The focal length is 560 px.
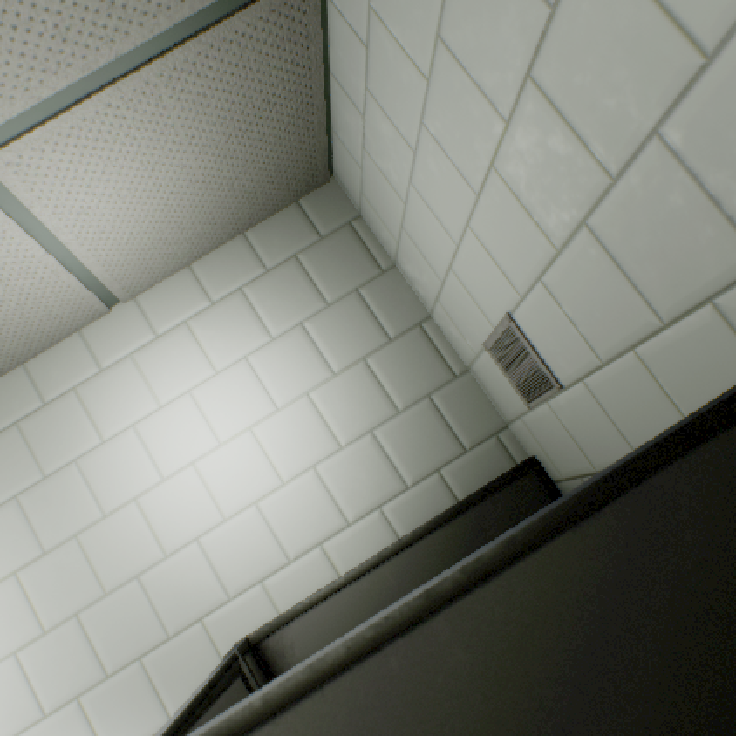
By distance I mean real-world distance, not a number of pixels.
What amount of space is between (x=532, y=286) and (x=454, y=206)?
321 mm

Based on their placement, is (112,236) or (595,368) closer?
(595,368)

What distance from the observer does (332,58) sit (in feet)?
5.79

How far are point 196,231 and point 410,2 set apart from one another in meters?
1.09

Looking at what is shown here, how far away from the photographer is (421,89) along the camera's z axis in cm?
142

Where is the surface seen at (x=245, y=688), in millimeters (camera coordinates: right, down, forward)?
(-355, 925, 1488)

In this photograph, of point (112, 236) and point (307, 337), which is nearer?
point (112, 236)

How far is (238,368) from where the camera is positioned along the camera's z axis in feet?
6.88

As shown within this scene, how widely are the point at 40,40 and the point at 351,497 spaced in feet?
5.02

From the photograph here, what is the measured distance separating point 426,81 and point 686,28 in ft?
2.24

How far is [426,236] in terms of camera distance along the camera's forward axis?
6.02ft

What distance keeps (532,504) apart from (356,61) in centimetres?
145

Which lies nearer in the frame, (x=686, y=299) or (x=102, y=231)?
(x=686, y=299)

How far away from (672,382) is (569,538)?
0.50 m

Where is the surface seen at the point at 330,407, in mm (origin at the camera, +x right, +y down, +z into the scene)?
(-147, 155, 2070)

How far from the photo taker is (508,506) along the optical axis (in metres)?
1.90

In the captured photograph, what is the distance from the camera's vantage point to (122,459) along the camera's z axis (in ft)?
6.50

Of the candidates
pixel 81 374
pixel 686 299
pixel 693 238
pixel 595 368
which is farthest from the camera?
pixel 81 374

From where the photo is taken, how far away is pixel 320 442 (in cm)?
203

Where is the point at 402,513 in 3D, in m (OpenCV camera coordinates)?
(0.12, 0.53, 1.97)

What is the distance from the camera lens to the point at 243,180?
1982mm

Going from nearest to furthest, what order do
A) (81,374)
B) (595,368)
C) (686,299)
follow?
1. (686,299)
2. (595,368)
3. (81,374)

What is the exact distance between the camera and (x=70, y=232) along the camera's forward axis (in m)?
1.68
